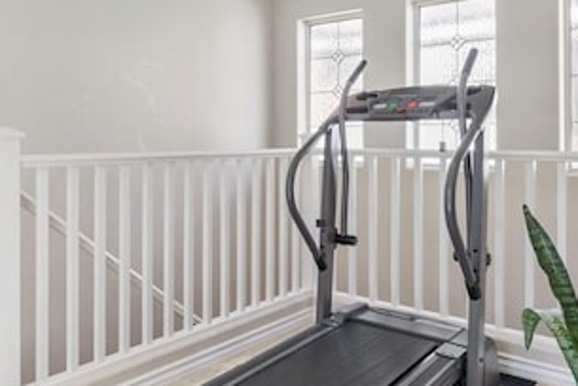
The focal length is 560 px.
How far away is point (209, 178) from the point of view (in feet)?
9.18

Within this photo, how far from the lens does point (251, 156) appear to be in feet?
9.96

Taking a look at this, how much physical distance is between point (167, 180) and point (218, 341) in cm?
91

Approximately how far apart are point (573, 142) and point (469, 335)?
5.91 feet

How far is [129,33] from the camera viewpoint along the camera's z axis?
356cm

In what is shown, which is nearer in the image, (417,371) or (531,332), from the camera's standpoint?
(531,332)

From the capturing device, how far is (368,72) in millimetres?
4313

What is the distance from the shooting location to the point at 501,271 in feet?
9.20

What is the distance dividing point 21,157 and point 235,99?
107 inches

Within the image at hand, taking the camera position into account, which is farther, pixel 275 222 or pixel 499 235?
pixel 275 222

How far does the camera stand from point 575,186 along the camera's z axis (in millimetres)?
3626

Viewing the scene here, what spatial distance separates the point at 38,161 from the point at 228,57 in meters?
2.67

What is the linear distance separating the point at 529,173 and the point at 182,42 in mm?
2469

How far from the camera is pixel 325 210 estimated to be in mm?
2859

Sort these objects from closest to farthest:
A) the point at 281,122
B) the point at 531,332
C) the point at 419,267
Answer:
the point at 531,332 < the point at 419,267 < the point at 281,122

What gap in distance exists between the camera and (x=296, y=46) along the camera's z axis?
15.6 ft

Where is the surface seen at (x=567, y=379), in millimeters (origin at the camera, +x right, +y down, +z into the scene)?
(1176, 789, 2704)

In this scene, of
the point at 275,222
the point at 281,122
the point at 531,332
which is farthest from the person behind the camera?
the point at 281,122

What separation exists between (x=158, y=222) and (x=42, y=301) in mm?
1858

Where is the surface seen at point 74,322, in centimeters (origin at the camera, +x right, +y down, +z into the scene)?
(-87, 52, 221)

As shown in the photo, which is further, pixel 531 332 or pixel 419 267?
pixel 419 267

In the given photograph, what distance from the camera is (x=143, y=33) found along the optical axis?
3659 millimetres

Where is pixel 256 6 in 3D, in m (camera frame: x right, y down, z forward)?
(-0.29, -1.62, 4.66)
